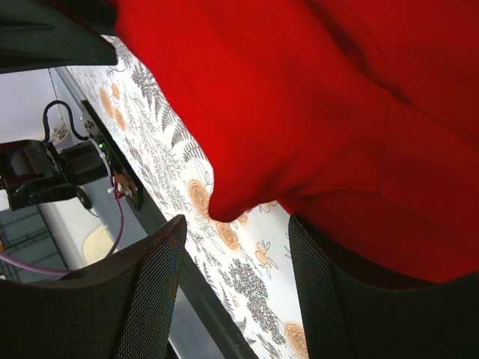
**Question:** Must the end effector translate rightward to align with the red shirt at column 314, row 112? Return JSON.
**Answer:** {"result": true}

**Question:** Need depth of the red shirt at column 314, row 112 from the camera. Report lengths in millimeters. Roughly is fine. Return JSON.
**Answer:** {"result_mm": 104}

